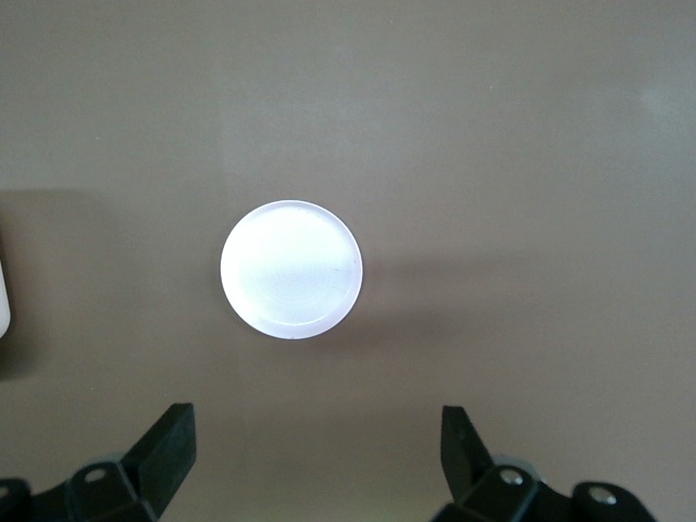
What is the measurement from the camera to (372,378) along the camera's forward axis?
0.593 metres

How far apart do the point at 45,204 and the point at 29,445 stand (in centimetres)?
35.2

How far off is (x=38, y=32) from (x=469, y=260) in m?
0.613

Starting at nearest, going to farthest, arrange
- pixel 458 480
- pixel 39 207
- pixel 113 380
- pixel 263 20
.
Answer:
pixel 458 480
pixel 263 20
pixel 39 207
pixel 113 380

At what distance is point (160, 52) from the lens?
20.38 inches

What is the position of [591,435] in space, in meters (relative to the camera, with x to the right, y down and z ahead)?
(0.353, 0.254, 0.613)

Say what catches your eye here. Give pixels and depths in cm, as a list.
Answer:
- round pink plate (293,269): 56.4 cm

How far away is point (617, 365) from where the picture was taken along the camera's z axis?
59.5 centimetres

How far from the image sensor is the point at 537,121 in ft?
1.764

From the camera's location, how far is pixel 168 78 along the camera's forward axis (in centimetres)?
52.3

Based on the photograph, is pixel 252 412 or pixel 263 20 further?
pixel 252 412

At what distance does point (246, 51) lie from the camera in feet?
1.702

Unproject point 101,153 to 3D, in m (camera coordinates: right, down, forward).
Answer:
(-0.321, -0.140, 0.537)

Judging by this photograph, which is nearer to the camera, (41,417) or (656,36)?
(656,36)

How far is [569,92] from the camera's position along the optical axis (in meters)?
0.532

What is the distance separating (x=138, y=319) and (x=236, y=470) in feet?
0.860

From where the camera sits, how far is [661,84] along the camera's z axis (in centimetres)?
53.2

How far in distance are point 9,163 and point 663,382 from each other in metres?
0.942
